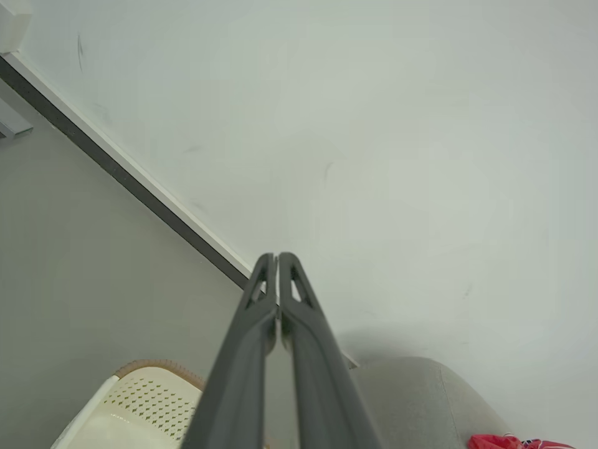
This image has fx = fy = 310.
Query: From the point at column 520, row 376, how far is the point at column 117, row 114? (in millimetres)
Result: 1168 mm
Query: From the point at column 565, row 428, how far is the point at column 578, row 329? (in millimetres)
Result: 428 mm
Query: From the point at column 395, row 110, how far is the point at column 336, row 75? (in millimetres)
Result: 115 mm
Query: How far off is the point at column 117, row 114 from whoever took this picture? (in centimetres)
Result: 57.3 cm
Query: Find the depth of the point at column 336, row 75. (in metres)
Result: 0.512 m
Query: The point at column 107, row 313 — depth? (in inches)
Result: 19.0 in
